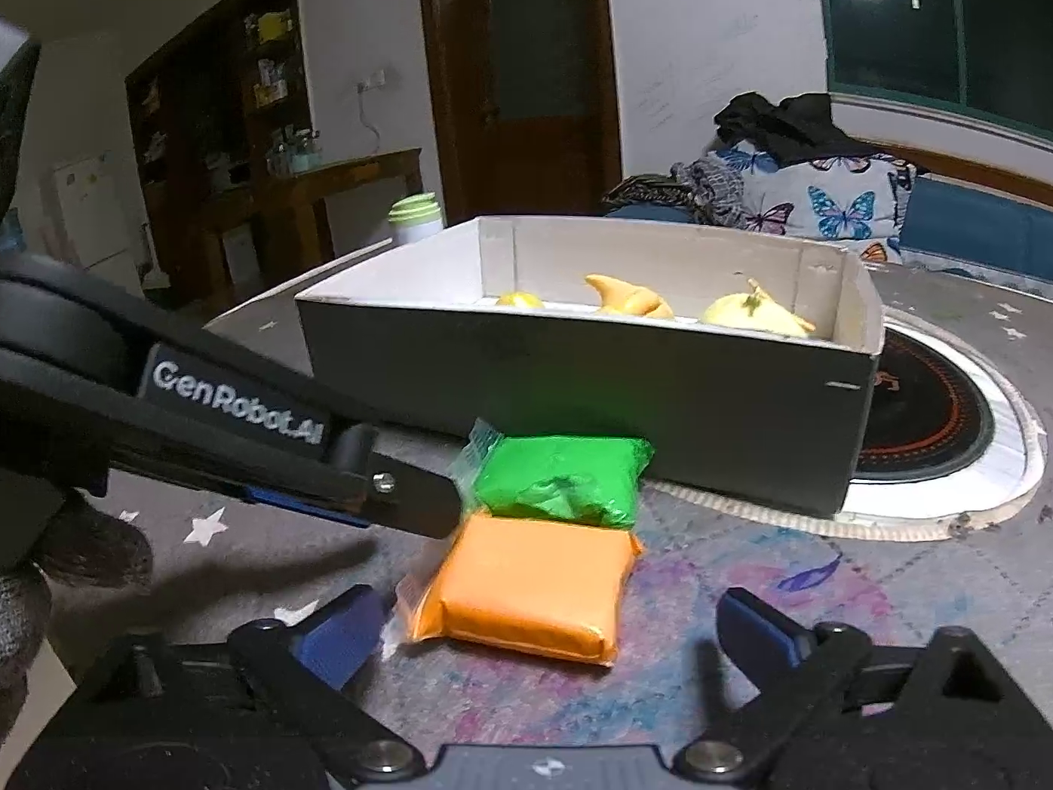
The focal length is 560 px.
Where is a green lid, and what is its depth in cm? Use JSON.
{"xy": [420, 208], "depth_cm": 58.2}
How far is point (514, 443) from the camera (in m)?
0.23
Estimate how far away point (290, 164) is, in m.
2.24
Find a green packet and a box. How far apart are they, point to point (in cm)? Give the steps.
Green packet: pixel (554, 477), depth: about 20.1 cm
Box: pixel (756, 416), depth: about 19.6 cm
Difference across the image: about 7.7 cm
Depth difference = 20.1 - 19.6 = 0.5 cm
Distance = sqrt(difference across the image^2 + depth difference^2) = sqrt(7.7^2 + 0.5^2) = 7.7 cm
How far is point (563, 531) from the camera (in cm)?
17.8
